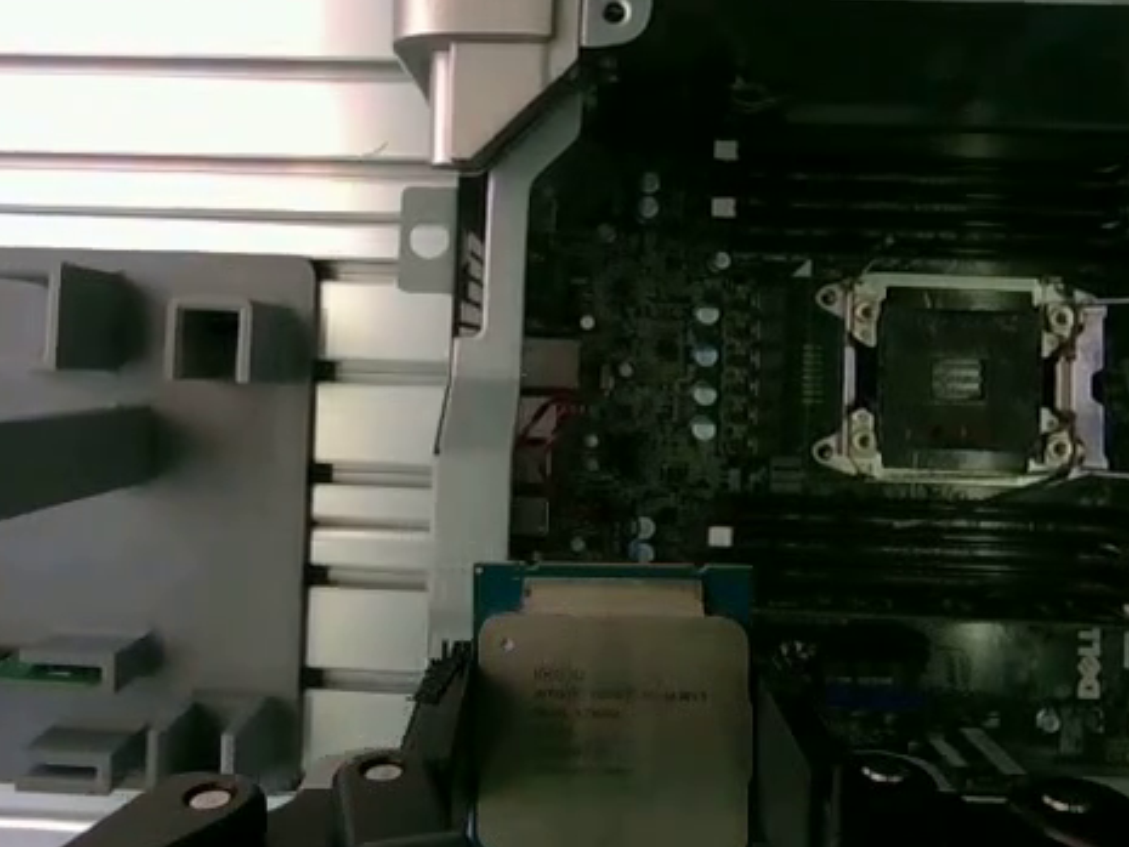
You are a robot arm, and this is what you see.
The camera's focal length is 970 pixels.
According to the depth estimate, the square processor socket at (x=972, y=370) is thirty-five centimetres from the camera.
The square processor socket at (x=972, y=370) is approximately eight centimetres in width.
